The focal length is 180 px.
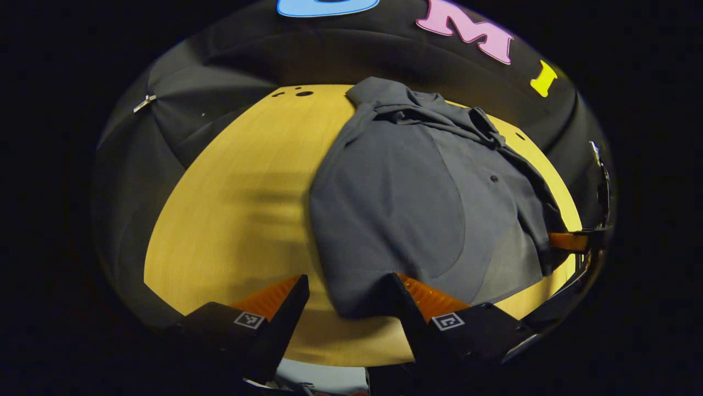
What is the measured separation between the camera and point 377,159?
231 mm

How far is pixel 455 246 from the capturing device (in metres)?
0.156

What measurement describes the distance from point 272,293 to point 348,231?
9.4 centimetres

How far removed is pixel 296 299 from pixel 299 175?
0.534 feet

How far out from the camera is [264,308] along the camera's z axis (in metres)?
0.077

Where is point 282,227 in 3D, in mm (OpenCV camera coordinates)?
(-71, 29, 168)

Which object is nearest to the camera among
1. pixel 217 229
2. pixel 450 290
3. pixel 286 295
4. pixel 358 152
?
pixel 286 295

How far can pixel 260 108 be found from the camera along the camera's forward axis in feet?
1.191

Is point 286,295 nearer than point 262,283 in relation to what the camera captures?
Yes

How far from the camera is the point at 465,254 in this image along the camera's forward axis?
0.150 m

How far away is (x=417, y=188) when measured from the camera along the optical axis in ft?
0.660

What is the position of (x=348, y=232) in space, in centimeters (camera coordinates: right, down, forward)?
(-0.3, 3.2, 16.5)

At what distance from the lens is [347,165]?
0.221m

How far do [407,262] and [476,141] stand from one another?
13.12 inches

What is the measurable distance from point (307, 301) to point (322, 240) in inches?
2.61

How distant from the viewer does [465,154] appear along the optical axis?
0.256m

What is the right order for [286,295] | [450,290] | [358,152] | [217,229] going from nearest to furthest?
1. [286,295]
2. [450,290]
3. [217,229]
4. [358,152]

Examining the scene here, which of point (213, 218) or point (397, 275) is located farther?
point (213, 218)

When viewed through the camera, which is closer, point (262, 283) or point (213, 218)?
point (262, 283)

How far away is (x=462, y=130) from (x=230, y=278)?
469mm

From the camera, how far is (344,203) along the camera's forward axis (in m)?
0.185

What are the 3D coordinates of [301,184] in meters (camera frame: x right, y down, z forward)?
(-0.060, -0.025, 0.204)

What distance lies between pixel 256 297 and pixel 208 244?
0.116m
